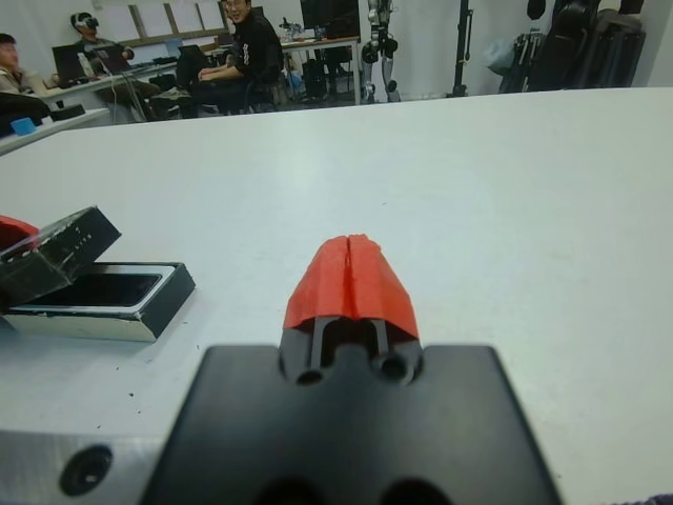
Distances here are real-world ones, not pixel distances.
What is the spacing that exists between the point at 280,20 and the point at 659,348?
153.07 inches

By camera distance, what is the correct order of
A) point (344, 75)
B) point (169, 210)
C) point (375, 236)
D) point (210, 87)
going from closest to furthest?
point (375, 236), point (169, 210), point (210, 87), point (344, 75)

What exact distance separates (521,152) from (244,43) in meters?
2.680

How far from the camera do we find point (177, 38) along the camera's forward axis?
11.285 feet

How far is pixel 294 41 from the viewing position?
117.22 inches

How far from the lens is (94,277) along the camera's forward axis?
0.205 meters

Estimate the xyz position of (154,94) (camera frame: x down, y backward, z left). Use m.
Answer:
(-1.595, -2.785, 1.725)

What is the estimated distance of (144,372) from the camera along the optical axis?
16.5 centimetres

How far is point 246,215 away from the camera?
304mm

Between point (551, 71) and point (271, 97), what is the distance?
80.79 inches

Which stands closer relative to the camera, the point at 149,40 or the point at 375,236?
the point at 375,236

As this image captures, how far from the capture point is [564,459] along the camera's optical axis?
0.114 m

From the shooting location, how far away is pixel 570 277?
0.191m

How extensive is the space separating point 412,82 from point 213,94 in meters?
1.741

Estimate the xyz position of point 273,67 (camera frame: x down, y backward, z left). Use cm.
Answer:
(-159.5, -244.1, 56.8)

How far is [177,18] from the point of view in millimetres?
3398

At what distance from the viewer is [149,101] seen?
102.64 inches

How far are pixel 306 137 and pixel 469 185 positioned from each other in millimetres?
312

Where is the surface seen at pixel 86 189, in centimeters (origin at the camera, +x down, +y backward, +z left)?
(-11.0, -41.4, 34.7)

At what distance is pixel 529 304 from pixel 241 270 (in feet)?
0.621

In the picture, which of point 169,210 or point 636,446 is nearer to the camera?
point 636,446

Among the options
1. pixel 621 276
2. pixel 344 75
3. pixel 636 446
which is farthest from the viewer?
pixel 344 75

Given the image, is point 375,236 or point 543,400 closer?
point 543,400
